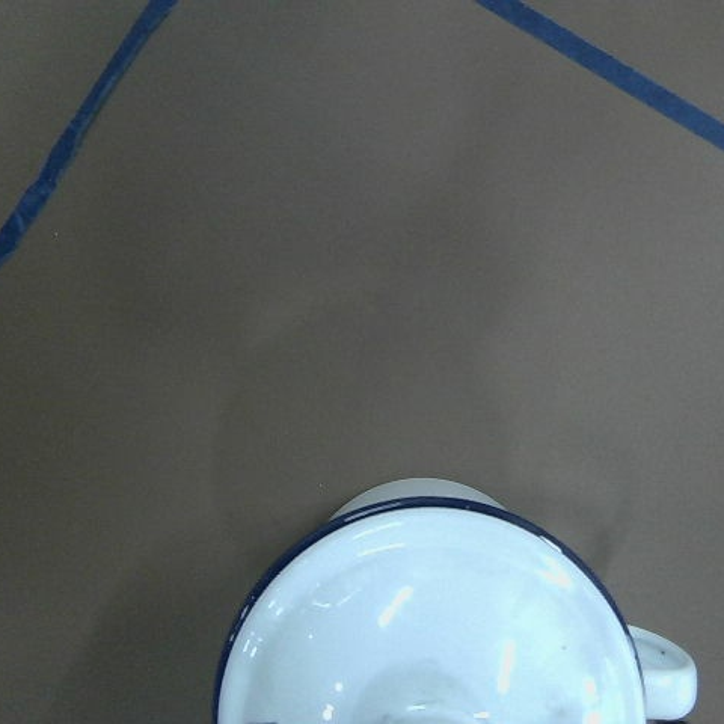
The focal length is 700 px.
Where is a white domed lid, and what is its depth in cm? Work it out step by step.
Location: (435, 647)
Edges: (243, 610), (616, 610)
Apparent span = 616 - 243 = 373 px
True span ≈ 9.4 cm
Distance = focal length × true span / apparent span = 700 × 9.4 / 373 = 17.6 cm
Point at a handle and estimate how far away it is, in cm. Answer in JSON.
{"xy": [670, 674], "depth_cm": 21.7}
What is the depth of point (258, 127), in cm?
28.3
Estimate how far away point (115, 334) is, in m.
0.28
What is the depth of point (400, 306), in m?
0.28
